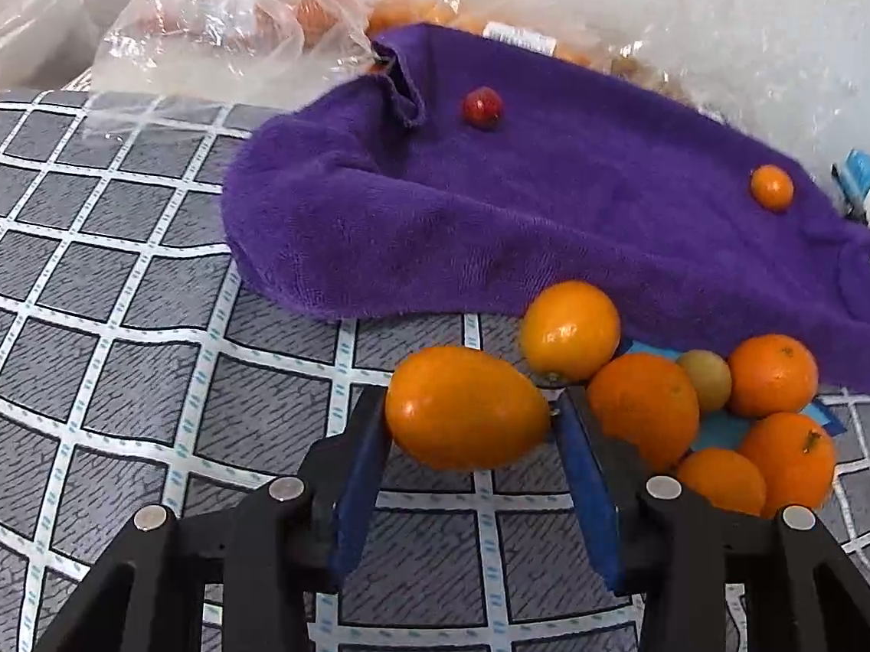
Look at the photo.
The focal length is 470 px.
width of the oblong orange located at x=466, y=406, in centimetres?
Around 4.0 cm, I'd say.
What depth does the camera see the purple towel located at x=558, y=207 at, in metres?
It's roughly 0.222 m from the lens.
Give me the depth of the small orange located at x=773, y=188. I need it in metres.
It's roughly 0.295 m from the lens.
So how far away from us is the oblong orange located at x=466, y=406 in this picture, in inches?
The depth is 4.0 in.
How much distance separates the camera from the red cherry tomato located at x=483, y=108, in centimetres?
Looks like 24.9 cm.
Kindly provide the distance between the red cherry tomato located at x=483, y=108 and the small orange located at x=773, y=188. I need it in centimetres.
~22.4 cm
